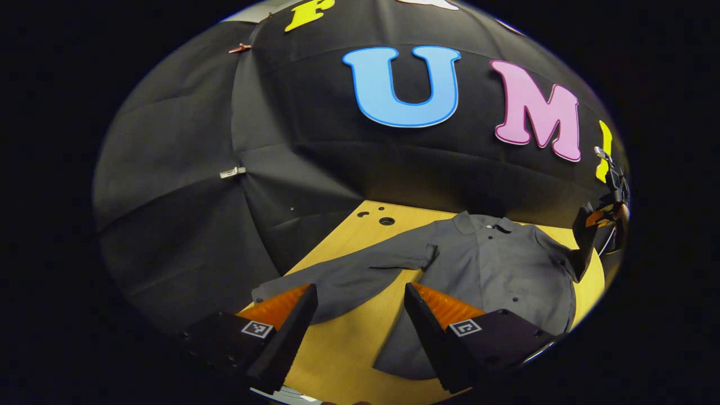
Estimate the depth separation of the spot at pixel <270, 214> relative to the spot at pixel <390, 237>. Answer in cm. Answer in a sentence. The spot at pixel <270, 214> is 14.2 cm farther back.
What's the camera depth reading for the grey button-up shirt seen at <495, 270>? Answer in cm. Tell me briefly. 32.1 cm, roughly.
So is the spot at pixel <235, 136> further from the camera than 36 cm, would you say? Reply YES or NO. YES
